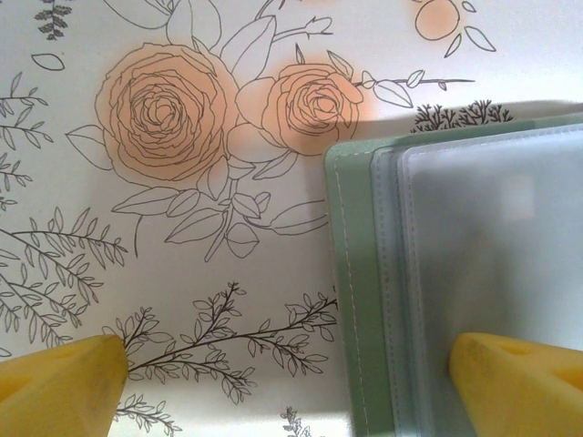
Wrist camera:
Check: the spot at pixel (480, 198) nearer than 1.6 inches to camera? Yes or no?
No
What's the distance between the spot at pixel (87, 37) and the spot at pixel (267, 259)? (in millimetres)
That's roughly 80 millimetres.
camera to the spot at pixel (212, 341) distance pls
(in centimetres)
Close to 10.2 centimetres.
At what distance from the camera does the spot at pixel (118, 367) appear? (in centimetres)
The spot at pixel (118, 367) sits about 8.8 centimetres away.
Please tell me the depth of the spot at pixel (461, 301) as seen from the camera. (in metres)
Approximately 0.090 metres.
